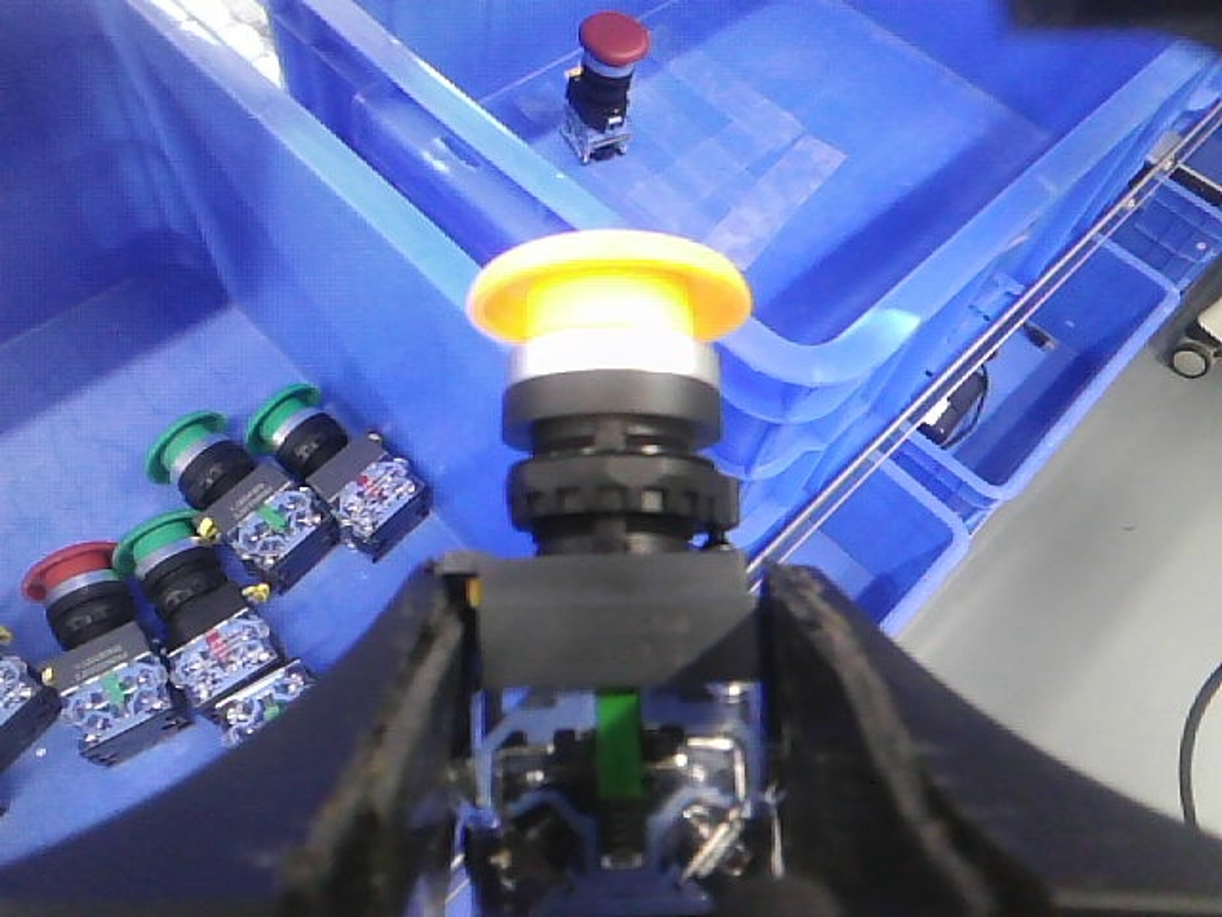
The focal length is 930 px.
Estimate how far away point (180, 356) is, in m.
0.445
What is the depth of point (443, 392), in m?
0.332
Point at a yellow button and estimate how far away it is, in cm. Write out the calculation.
Pixel: (596, 277)
Endpoints: (474, 285), (745, 285)
Size in the image = 745 - 474 = 271 px
True size ≈ 3.4 cm
Distance = focal length × true size / size in the image = 930 × 3.4 / 271 = 11.7 cm
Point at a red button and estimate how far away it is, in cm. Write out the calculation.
Pixel: (613, 37)
Endpoints: (579, 39), (648, 39)
Size in the image = 648 - 579 = 69 px
True size ≈ 3.7 cm
Distance = focal length × true size / size in the image = 930 × 3.7 / 69 = 49.9 cm
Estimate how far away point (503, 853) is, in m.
0.098
